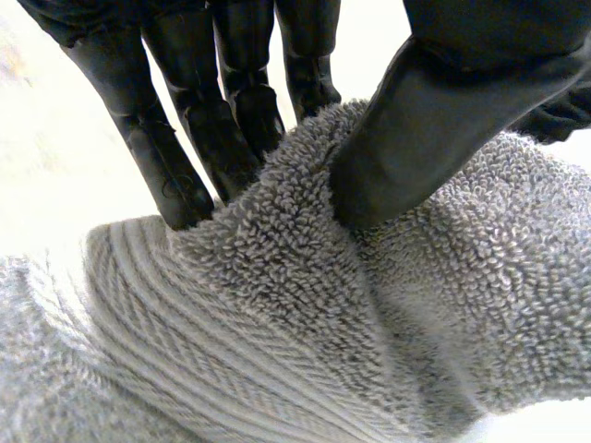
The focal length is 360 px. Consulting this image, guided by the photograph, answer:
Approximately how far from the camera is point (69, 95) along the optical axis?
56.3 centimetres

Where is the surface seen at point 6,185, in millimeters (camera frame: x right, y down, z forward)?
(-449, -60, 557)

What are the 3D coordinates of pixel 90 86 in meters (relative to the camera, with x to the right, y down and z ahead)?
(-0.327, -0.219, 0.569)

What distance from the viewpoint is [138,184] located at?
2.076 ft

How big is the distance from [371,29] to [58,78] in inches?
23.04

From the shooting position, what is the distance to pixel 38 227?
23.02 inches

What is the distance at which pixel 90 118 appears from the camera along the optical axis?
58.2 centimetres

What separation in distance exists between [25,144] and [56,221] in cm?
12.8

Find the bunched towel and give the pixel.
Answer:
(305, 305)

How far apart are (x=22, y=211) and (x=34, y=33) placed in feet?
0.883

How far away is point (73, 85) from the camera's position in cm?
56.3

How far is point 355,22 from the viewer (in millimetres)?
729

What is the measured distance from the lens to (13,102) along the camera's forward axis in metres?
0.537

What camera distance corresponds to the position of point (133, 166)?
62.3cm

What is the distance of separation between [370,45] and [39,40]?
0.589m
